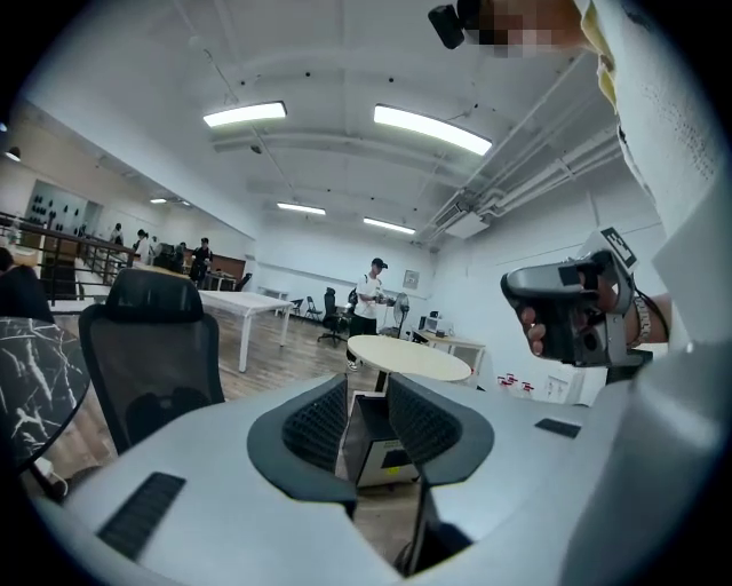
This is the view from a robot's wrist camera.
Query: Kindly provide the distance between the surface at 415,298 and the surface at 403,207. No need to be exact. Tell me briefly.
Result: ~3.1 meters
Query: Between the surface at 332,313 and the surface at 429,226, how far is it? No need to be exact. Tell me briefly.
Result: Approximately 3.4 meters.
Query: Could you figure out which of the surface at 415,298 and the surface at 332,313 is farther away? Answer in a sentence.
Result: The surface at 415,298 is farther.
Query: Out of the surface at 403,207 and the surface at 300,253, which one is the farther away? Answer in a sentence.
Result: The surface at 300,253 is the more distant one.
